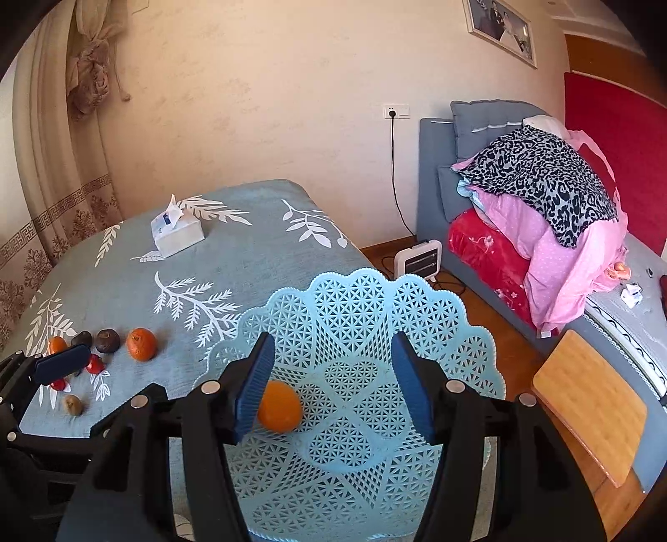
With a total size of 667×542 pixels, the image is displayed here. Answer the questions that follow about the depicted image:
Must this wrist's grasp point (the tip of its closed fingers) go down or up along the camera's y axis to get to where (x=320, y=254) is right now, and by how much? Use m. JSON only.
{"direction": "up", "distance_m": 0.063}

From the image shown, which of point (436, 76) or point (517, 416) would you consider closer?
point (517, 416)

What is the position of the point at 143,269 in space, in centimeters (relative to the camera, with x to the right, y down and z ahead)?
(-34.4, -0.7, 38.0)

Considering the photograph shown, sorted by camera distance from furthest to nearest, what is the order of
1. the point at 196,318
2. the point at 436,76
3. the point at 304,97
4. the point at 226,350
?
the point at 436,76 > the point at 304,97 > the point at 196,318 > the point at 226,350

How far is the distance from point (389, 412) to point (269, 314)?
0.136 m

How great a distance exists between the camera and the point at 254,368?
0.302ft

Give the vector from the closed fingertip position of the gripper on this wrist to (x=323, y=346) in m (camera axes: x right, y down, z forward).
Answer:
(-0.008, 0.031, 0.104)

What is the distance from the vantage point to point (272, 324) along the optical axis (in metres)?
0.232

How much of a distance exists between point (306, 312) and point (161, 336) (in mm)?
192

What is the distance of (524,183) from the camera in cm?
85.6

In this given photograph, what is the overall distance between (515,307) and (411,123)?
3.810 ft

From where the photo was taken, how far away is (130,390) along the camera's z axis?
0.197 metres

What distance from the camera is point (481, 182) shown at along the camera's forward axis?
3.647 ft

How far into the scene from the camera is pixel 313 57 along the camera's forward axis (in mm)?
920

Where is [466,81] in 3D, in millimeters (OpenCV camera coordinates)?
(925, -1306, 1189)

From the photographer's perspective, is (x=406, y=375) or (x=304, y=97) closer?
(x=406, y=375)

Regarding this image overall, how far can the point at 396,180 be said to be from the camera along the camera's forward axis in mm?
1449

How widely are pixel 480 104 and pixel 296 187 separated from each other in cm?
134.2

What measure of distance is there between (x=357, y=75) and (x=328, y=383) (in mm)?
1403

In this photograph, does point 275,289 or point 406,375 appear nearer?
point 406,375

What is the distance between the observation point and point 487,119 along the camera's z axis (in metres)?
1.119

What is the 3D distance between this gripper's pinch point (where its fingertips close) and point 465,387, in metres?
0.072

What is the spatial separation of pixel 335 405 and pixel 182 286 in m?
0.286

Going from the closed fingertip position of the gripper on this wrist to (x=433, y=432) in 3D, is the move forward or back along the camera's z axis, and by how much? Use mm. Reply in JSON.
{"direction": "back", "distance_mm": 67}

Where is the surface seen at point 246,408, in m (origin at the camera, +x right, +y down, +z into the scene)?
(-0.029, 0.046, 0.076)

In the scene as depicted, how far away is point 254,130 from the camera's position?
104.0cm

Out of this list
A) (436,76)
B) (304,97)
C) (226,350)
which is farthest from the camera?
(436,76)
